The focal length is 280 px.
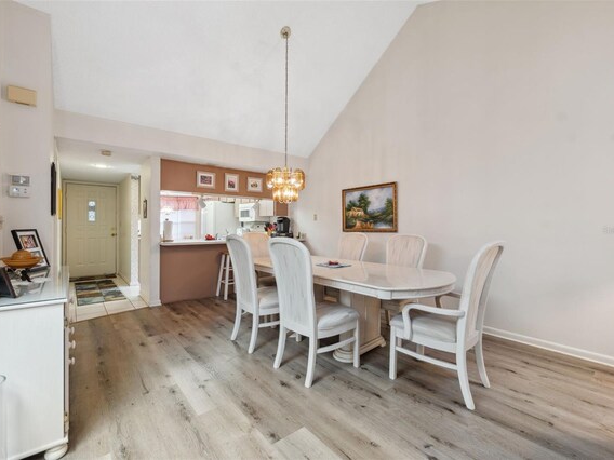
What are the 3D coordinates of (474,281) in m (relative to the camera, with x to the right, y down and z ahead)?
(0.99, 0.31, 1.72)

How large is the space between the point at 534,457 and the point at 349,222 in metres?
3.18

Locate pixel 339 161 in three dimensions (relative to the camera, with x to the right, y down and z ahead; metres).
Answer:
(0.52, -1.11, 4.53)

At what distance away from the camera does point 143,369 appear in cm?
210

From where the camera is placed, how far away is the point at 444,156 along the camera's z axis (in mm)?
3290

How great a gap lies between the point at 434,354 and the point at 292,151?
3.66 metres

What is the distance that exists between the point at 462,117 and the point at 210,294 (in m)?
4.07

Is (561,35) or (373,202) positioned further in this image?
(373,202)

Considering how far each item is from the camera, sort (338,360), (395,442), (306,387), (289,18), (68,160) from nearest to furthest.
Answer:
(395,442) < (306,387) < (338,360) < (289,18) < (68,160)

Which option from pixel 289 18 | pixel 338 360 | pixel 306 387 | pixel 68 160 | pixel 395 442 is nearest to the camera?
pixel 395 442

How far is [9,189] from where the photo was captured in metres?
1.99

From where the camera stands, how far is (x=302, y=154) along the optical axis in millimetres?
5008

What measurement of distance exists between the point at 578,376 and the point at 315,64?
406 cm

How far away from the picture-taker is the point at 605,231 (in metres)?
2.40

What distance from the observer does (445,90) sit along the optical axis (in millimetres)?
3281

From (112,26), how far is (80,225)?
474cm

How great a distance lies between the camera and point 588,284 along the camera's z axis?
2.48 m

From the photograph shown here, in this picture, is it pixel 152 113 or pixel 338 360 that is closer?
pixel 338 360

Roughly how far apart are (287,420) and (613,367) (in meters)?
2.67

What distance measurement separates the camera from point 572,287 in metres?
2.55

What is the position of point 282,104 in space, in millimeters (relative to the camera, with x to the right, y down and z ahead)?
(-362, -1808, 3999)

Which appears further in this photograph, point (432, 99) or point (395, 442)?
point (432, 99)

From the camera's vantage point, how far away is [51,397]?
1.24m
